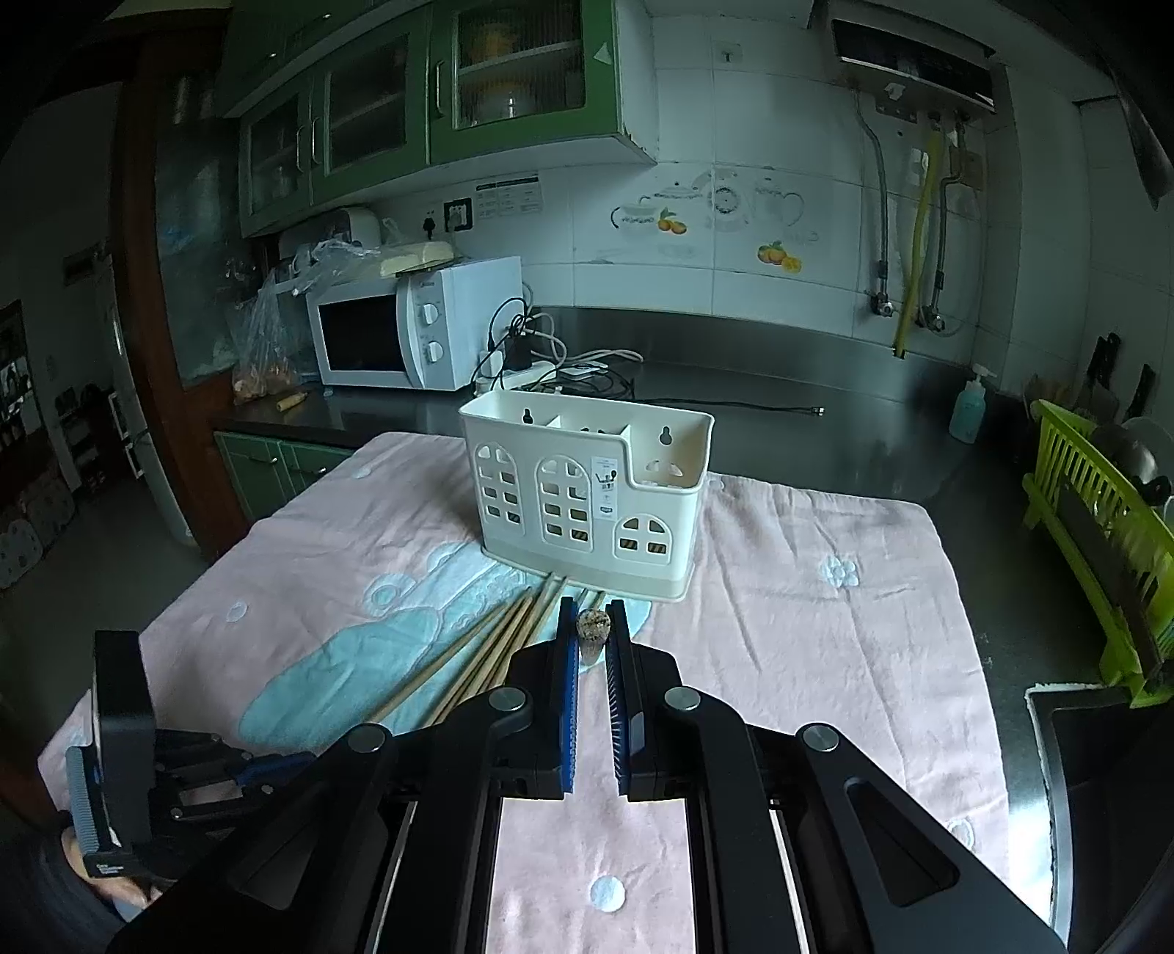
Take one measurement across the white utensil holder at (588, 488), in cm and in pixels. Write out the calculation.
Real size ≈ 15.2 cm
Opposite edges: (565, 575), (589, 397)
Size in the image = √((589 − 565)² + (575 − 397)²) = 180 px
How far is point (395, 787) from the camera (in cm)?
5.9
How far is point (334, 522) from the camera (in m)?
0.468
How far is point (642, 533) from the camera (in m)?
0.337
